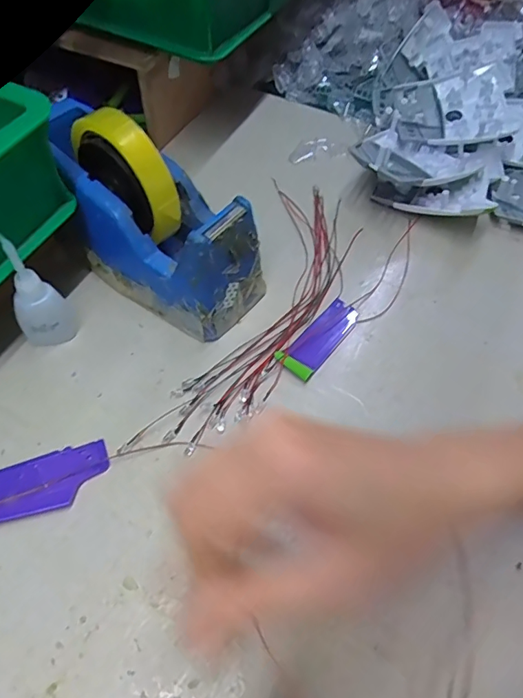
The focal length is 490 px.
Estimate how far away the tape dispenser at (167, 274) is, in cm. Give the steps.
Edges: (56, 167), (265, 290)
Real span ≈ 17.8 cm
Span in the image = √((265 - 56)² + (290 - 167)²) = 243 px
Distance = focal length × real span / span in the image = 490 × 17.8 / 243 = 35.9 cm
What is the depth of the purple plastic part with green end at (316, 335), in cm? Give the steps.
Edges: (289, 371), (352, 307)
Real span ≈ 6.9 cm
Span in the image = √((352 - 289)² + (371 - 307)²) = 90 px
Distance = focal length × real span / span in the image = 490 × 6.9 / 90 = 37.6 cm
